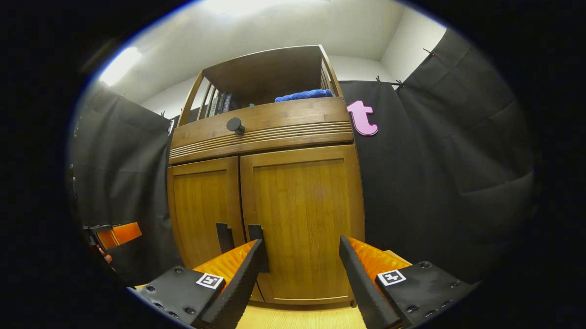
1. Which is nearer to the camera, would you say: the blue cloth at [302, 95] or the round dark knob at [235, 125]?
The round dark knob sits closer.
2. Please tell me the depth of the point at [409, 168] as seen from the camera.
Close to 0.795 m.
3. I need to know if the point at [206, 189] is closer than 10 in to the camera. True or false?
false
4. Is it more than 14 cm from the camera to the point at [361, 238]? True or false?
true
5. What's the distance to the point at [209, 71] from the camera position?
I'd say 0.606 m.
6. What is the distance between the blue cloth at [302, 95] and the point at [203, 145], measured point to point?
Looks like 0.340 m.
